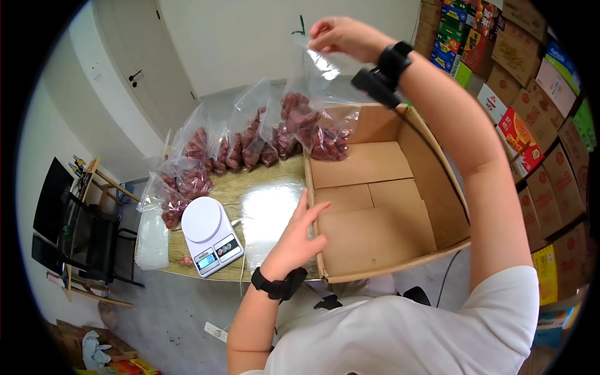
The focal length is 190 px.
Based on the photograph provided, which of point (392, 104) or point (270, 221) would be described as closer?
point (392, 104)

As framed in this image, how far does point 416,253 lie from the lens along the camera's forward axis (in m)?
0.43

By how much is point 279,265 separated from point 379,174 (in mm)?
402

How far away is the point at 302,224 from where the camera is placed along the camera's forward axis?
306 millimetres

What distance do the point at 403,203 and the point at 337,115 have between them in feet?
1.00

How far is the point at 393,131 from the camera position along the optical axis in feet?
1.87

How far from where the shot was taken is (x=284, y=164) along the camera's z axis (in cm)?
58.8

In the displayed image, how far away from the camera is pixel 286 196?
506mm

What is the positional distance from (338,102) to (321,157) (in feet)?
0.55

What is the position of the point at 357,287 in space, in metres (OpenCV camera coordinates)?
(0.148, 0.292, 0.546)

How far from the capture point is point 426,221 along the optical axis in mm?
461

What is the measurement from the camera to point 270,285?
272mm

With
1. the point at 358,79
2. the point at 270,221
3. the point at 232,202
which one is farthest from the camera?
the point at 232,202

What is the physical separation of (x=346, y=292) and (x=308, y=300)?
0.435 ft

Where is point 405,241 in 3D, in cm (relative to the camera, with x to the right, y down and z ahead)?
(24.5, 12.0, 44.3)

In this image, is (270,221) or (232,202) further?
(232,202)

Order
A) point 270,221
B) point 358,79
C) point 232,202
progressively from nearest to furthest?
1. point 358,79
2. point 270,221
3. point 232,202

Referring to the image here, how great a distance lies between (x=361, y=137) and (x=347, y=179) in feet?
0.51

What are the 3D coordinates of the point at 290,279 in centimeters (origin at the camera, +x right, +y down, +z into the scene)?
(-3.6, 15.0, 31.6)

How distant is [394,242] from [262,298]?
0.34m

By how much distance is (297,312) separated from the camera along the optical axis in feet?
1.75

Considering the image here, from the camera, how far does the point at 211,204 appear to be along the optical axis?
498mm
